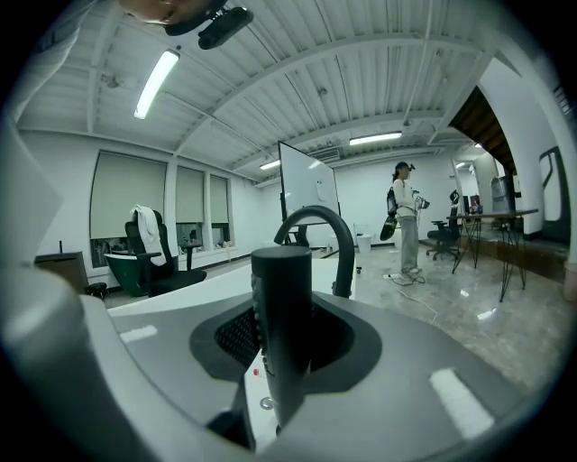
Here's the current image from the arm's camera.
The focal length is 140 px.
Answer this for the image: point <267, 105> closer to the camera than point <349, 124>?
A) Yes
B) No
A
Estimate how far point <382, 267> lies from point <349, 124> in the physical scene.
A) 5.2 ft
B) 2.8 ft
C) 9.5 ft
C
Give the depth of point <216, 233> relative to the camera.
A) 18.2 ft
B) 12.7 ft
B
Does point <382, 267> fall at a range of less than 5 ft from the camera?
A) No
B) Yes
A
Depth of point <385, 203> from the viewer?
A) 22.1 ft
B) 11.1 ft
B
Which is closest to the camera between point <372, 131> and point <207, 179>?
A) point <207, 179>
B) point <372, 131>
B
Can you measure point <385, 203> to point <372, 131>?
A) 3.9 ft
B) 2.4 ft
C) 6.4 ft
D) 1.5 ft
C
